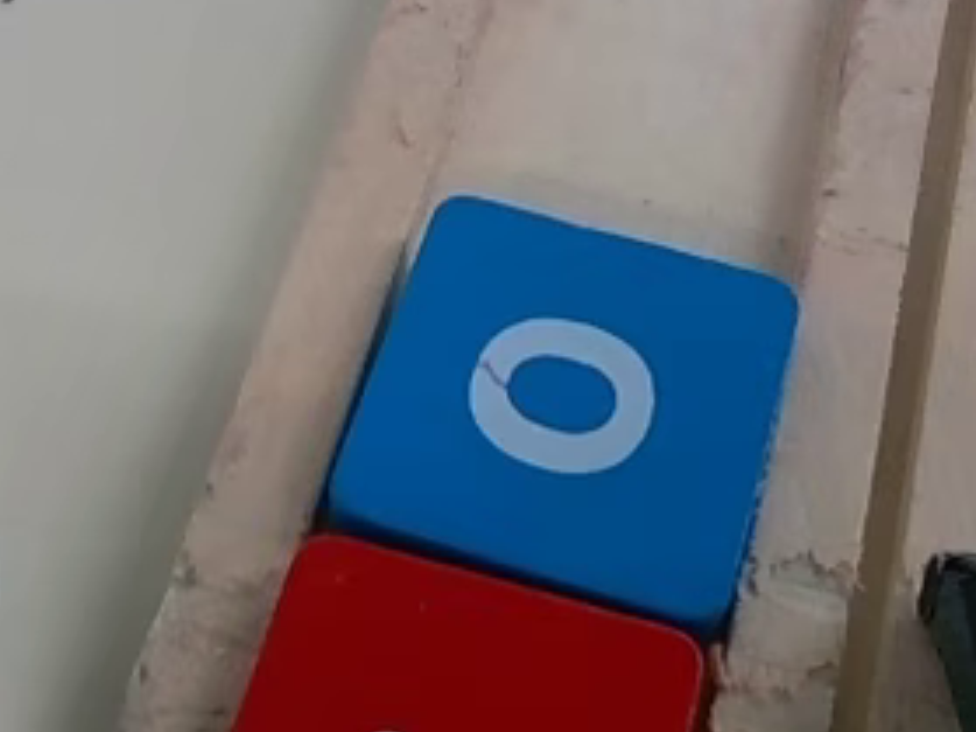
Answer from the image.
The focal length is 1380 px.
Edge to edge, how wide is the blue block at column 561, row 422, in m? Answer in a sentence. My estimate is 0.031 m.
